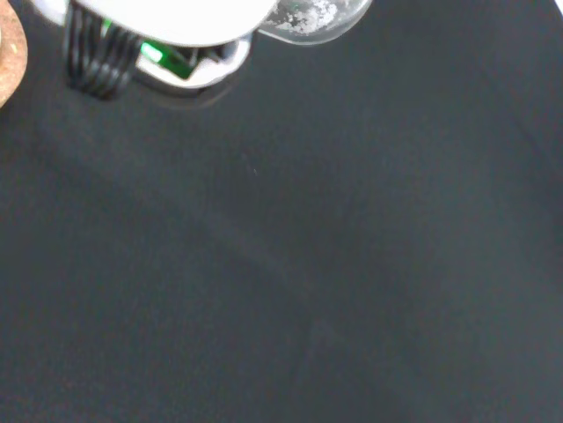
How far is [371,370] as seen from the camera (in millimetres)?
440

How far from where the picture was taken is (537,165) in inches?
29.33

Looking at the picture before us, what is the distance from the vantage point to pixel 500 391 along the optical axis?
22.45 inches

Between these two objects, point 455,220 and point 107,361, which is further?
point 455,220

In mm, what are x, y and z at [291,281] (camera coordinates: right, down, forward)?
(6, 52, 399)

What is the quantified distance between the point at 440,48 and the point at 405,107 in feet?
0.395

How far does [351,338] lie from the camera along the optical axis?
0.431 m

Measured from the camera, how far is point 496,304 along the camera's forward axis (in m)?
0.598

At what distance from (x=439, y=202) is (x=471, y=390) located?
189 mm

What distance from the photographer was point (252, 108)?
0.405 metres

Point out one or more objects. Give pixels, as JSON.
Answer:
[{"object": "cork ring", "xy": [10, 53]}]

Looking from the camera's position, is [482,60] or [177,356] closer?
[177,356]

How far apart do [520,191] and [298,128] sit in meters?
0.390

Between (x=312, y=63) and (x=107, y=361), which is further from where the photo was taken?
(x=312, y=63)

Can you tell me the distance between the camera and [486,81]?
0.684 meters

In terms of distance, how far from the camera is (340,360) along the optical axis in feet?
1.373

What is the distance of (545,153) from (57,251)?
697 millimetres

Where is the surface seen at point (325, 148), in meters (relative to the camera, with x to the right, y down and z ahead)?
(0.035, -0.054, 0.453)
